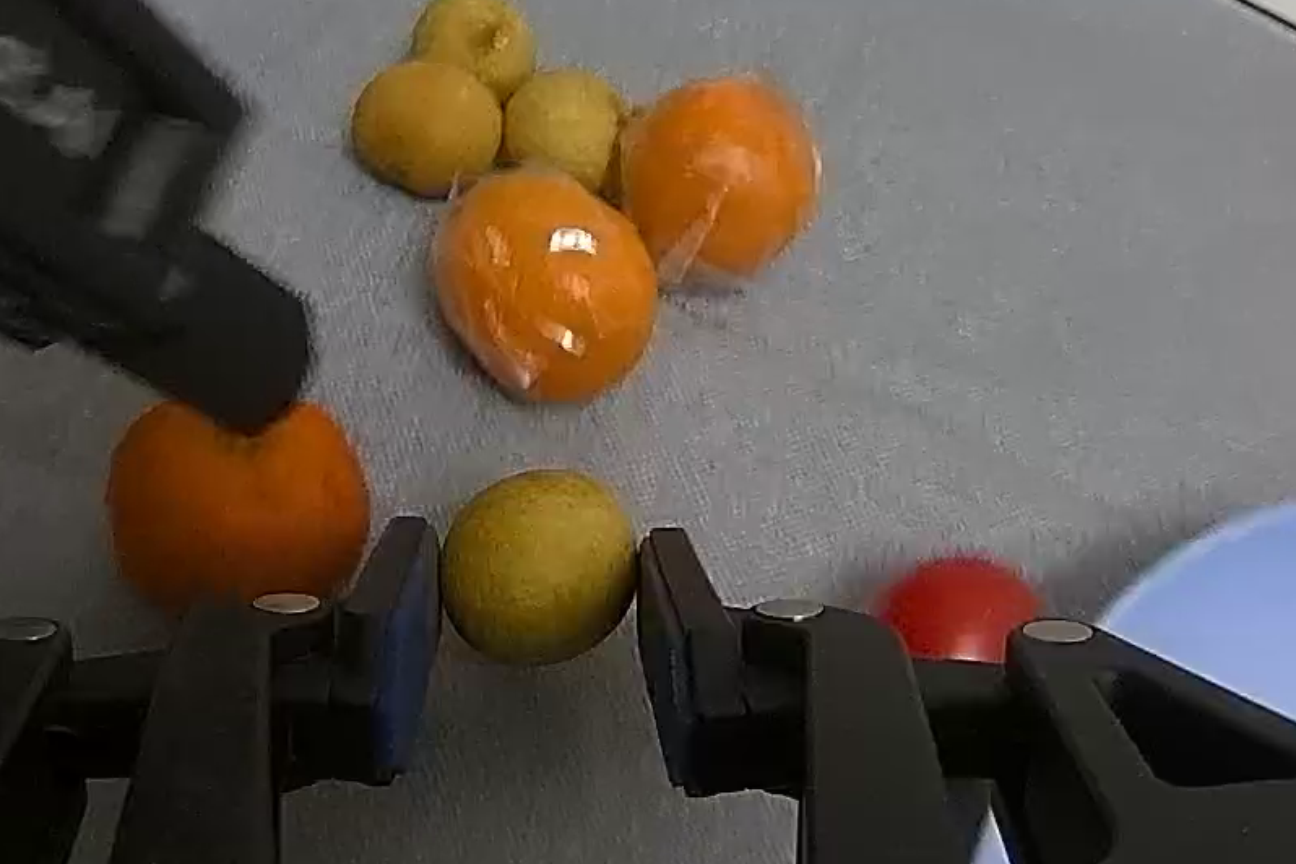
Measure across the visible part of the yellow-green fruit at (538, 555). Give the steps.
Real size ≈ 2.4 cm
Endpoints: (533, 665), (543, 470)
Size in the image = √((543 − 533)² + (665 − 470)²) = 195 px
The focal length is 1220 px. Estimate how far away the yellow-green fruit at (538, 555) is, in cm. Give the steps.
Depth = focal length × real size ÷ size in the image = 1220 × 2.4 ÷ 195 = 15.0 cm
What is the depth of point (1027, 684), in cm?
8.5
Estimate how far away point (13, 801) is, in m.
0.07
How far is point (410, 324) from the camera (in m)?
0.22
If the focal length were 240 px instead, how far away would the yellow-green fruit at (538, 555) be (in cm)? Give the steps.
Depth = focal length × real size ÷ size in the image = 240 × 2.4 ÷ 195 = 3.0 cm
